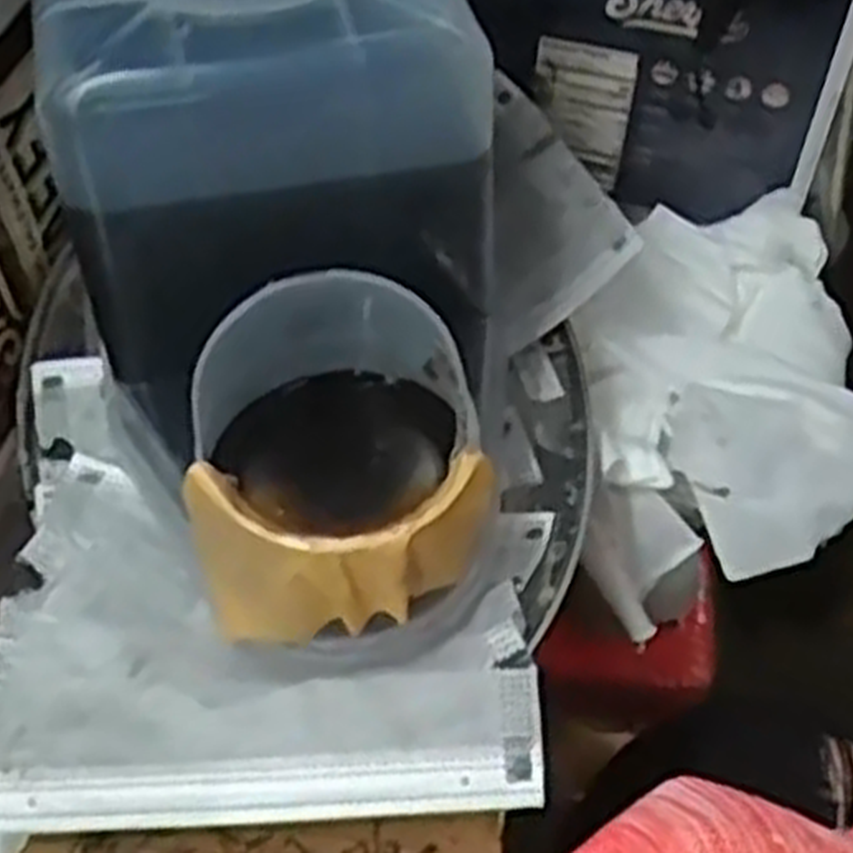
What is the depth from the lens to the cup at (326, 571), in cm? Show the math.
Opposite edges: (347, 269), (350, 635)
Real size parallel to the image plane ~ 11.6 cm
Size in pixels = sqrt((350 - 347)**2 + (635 - 269)**2) = 366 px
Focal length ~ 1220 px
Distance = focal length * real size / size in pixels = 1220 * 11.6 / 366 = 38.7 cm
